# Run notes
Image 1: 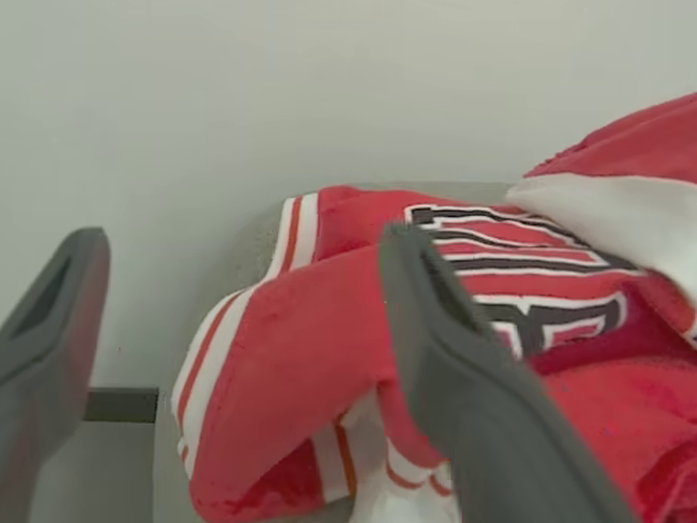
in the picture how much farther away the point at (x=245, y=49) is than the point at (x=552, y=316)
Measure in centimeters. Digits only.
19.6
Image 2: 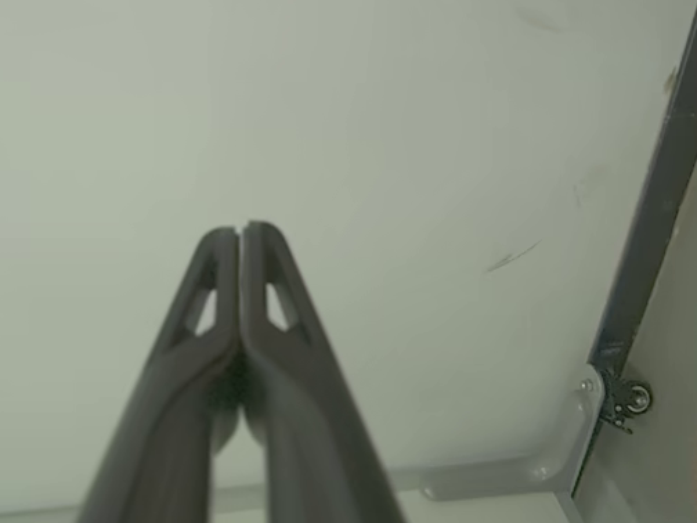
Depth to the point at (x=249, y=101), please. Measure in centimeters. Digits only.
56.3
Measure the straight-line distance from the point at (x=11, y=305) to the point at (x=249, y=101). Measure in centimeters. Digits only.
31.6
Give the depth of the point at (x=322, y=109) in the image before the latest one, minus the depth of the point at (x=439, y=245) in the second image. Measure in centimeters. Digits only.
-30.8
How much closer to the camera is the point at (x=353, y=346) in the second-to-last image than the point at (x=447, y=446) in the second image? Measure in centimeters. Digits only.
74.8
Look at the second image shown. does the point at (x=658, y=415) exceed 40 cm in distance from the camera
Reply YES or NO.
YES.
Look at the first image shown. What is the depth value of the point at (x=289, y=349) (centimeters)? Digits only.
19.2
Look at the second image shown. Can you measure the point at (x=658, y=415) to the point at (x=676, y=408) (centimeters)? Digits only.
3.2
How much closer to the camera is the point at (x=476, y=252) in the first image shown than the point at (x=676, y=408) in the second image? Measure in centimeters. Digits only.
60.3
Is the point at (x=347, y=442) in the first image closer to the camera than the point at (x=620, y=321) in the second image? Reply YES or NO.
YES.
